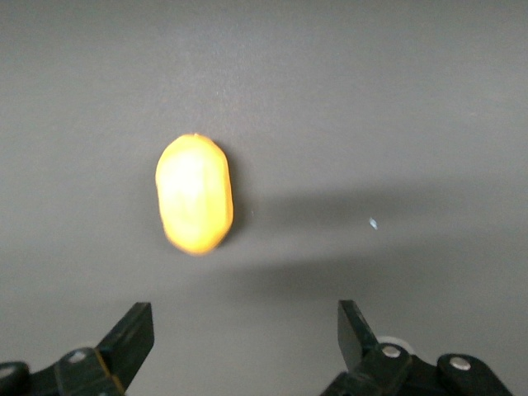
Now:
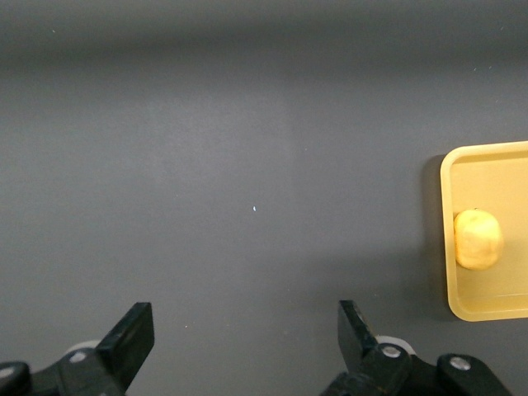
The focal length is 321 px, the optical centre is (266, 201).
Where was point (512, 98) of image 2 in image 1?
out of view
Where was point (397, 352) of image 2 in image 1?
on the gripper
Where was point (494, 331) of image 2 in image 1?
out of view
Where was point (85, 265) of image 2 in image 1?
[80, 321]
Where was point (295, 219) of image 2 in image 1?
[444, 240]
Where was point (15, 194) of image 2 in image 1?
out of view
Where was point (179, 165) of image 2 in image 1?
[237, 148]
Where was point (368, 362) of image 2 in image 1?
on the gripper
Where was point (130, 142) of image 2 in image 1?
[146, 106]
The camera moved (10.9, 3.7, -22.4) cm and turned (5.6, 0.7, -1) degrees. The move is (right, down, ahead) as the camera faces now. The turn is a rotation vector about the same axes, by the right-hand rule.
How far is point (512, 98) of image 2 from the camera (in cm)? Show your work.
Same point in image 1: out of view, so can't triangulate
Estimated depth ≈ 49.3 cm
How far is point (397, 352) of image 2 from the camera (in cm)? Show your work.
Same point in image 1: it moves with the camera, so can't triangulate
Estimated depth ≈ 10.5 cm
